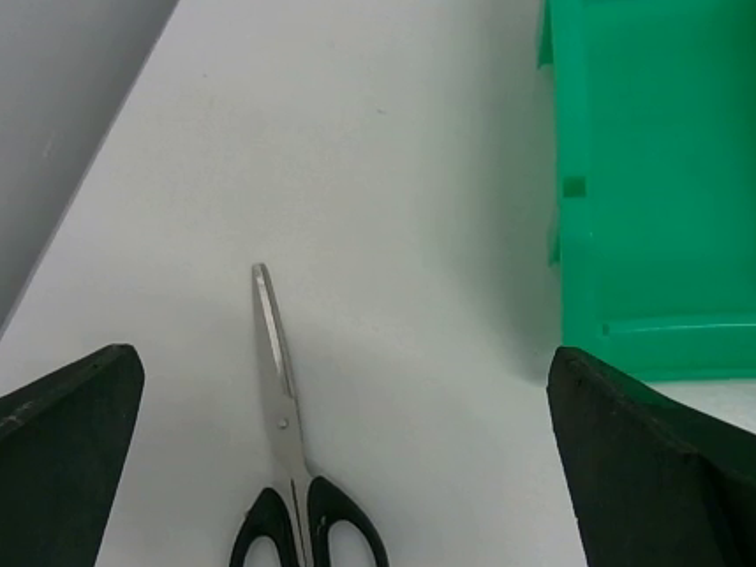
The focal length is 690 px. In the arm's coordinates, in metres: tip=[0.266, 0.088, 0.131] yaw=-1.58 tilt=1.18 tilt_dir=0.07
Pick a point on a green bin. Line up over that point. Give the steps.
Green bin: at (737, 14)
Going straight down, the gripper lands at: (421, 417)
Offset right in the picture ≈ 0.139 m
Offset up in the picture ≈ 0.159 m
Picture right, in the arm's axes = (cos(yaw), sin(yaw)) = (cos(-1.58), sin(-1.58)) = (-0.009, -1.000)
Picture up, in the arm's axes = (-sin(yaw), cos(yaw)) = (1.000, -0.009)
Move = offset right · picture right + offset up · picture up = 0.139 · (-0.009, -1.000) + 0.159 · (1.000, -0.009) = (0.158, -0.140) m
New position = tip + move = (0.266, 0.088) + (0.158, -0.140) = (0.424, -0.052) m
Distance to move = √(0.158² + (-0.140)²) = 0.211 m
Lined up before moving (within 0.02 m)? 0.211 ≥ 0.02, so no
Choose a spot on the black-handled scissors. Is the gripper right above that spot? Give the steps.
Black-handled scissors: at (295, 513)
Going straight down, the gripper lands at: (421, 417)
Offset right in the picture ≈ -0.051 m
Offset up in the picture ≈ -0.036 m
Picture right, in the arm's axes = (cos(yaw), sin(yaw)) = (cos(-1.58), sin(-1.58)) = (-0.009, -1.000)
Picture up, in the arm's axes = (-sin(yaw), cos(yaw)) = (1.000, -0.009)
Move = offset right · picture right + offset up · picture up = -0.051 · (-0.009, -1.000) + (-0.036) · (1.000, -0.009) = (-0.036, 0.051) m
New position = tip + move = (0.266, 0.088) + (-0.036, 0.051) = (0.230, 0.139) m
Distance to move = √((-0.036)² + 0.051²) = 0.062 m
Lined up (within 0.02 m)? 0.062 ≥ 0.02, so no
